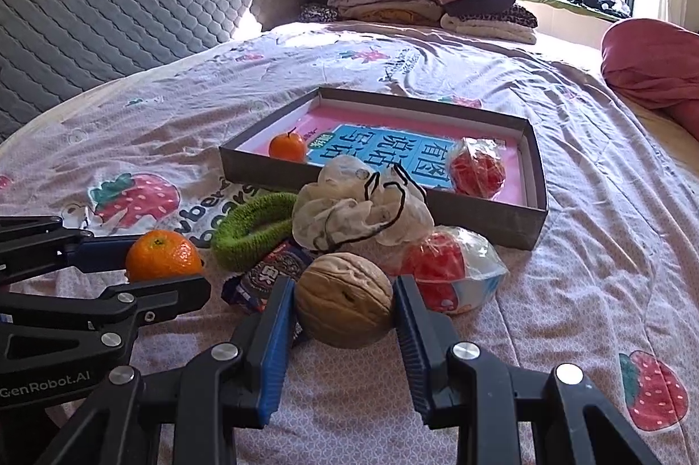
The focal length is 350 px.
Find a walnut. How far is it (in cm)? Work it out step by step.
Pixel: (344, 297)
Edges: (338, 253), (351, 349)
Span in pixels = √((351 − 338)² + (349 − 253)²) = 97 px
Real span ≈ 3.2 cm
Depth = focal length × real span ÷ span in pixels = 350 × 3.2 ÷ 97 = 11.5 cm
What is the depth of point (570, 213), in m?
0.28
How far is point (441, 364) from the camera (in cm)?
7.4
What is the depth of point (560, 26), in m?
2.21
